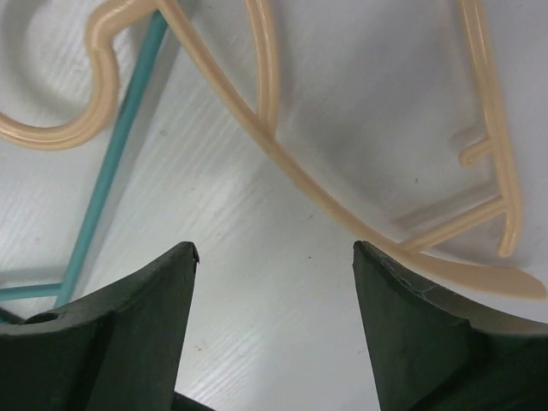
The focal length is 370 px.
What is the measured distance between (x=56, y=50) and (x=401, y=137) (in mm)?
161

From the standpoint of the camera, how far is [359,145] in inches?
7.16

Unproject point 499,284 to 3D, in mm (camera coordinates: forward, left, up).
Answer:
(223, -138, -48)

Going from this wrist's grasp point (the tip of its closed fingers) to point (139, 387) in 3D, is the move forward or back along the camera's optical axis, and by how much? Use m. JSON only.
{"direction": "back", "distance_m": 0.060}

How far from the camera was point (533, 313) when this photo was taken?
23.4 centimetres

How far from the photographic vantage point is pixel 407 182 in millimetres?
191

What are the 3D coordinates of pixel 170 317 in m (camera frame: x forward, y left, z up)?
(0.114, 0.032, -0.034)

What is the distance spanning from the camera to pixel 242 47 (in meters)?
0.161

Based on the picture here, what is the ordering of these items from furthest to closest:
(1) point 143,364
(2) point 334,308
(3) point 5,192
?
(2) point 334,308 > (3) point 5,192 > (1) point 143,364

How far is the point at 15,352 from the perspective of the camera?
1.92 inches

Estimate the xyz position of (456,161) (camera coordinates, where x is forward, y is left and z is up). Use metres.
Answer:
(0.187, -0.093, 0.022)

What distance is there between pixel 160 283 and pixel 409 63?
5.55 inches

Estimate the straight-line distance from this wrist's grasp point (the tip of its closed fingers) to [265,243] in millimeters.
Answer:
55

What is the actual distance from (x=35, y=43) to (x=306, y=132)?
0.123m

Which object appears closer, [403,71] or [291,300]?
[403,71]

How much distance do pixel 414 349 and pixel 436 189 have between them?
5.07 inches

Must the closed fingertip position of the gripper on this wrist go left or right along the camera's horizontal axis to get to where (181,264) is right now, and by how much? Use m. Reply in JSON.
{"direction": "left", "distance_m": 0.031}

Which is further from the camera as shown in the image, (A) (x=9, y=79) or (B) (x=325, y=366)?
(B) (x=325, y=366)

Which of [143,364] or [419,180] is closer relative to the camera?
[143,364]

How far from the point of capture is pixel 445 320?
7.2 cm

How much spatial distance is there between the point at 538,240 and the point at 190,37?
8.44 inches

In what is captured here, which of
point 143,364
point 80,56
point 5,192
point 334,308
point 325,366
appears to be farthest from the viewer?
point 325,366

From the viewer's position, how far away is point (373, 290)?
0.394ft

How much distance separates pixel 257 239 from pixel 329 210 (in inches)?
1.66

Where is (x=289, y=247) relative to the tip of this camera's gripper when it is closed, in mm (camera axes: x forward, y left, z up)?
(57, -9, -6)

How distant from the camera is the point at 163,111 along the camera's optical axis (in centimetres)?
17.1

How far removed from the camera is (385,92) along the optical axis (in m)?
0.171
